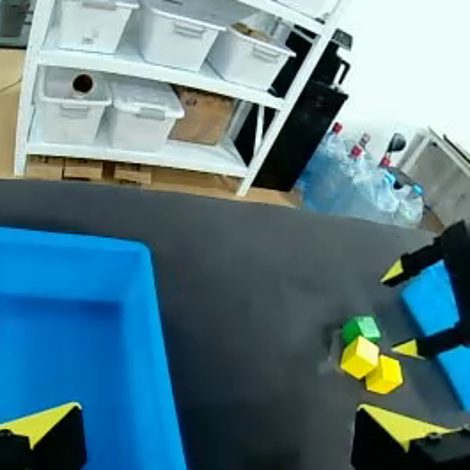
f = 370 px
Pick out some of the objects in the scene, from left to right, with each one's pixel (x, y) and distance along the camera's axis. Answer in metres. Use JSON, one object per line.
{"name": "white storage bin", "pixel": [64, 116], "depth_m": 1.291}
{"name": "white metal shelf", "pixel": [126, 61], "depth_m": 1.195}
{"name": "white storage bin", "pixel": [142, 114], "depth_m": 1.395}
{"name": "white metal shelf", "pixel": [222, 158], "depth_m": 1.794}
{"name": "white storage bin", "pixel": [245, 55], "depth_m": 1.332}
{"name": "plastic water bottle", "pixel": [330, 148], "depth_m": 1.914}
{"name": "yellow cube", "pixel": [359, 359], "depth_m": 0.372}
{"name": "green cube", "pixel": [366, 327], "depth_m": 0.406}
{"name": "yellow cube", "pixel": [385, 376], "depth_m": 0.365}

